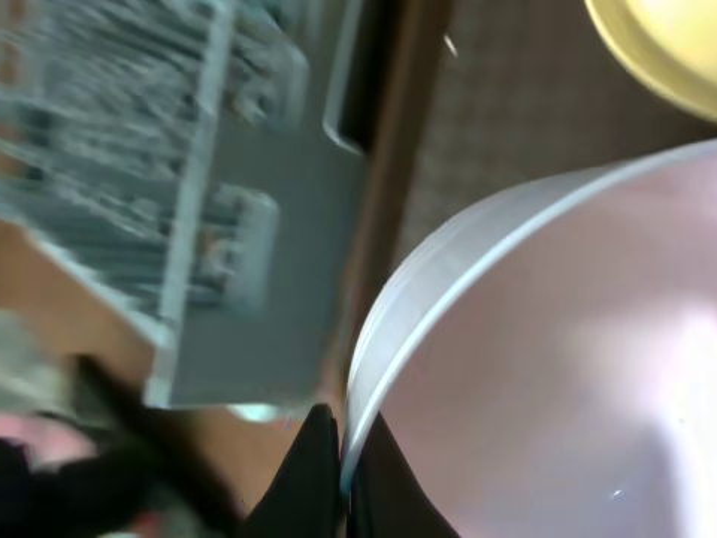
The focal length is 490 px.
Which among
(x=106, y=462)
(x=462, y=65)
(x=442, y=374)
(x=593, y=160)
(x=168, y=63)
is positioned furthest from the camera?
(x=168, y=63)

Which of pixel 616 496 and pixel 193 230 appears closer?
pixel 616 496

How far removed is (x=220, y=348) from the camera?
9.24 inches

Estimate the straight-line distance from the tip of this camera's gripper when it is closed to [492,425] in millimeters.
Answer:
59

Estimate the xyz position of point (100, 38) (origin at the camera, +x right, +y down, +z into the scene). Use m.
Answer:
(-0.270, -0.242, 0.490)

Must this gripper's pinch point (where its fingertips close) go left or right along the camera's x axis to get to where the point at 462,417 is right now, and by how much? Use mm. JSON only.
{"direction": "right", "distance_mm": 33}

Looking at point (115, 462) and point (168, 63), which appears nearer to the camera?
point (115, 462)

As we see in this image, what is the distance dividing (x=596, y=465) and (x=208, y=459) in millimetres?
301

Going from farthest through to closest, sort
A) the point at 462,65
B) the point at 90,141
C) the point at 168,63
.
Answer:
the point at 90,141 > the point at 168,63 > the point at 462,65

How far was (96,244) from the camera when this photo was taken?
38.5 cm

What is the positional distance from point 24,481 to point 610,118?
407 mm

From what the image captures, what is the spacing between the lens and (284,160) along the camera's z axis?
0.231 meters

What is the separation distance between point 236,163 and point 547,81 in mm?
138

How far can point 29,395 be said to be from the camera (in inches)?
25.12

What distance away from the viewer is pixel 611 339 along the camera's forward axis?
13.6cm

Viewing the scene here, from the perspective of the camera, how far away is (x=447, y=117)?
9.33 inches

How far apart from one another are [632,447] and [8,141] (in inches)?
26.97

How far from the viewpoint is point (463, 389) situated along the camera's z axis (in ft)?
0.430

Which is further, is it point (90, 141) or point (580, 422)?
point (90, 141)

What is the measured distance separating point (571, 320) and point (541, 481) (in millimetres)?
47

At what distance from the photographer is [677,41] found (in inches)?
6.91

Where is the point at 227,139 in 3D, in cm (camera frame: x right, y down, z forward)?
(-5.7, -5.6, 20.8)

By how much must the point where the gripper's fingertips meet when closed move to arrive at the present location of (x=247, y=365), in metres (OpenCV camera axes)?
(-0.053, 0.015, 0.154)

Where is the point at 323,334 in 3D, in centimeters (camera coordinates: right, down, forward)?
(-2.1, 3.8, 28.1)

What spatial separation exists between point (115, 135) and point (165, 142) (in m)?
0.094

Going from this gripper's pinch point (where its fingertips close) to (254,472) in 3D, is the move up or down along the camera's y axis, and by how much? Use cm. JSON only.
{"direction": "down", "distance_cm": 10.4}

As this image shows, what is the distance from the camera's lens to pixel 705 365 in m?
0.133
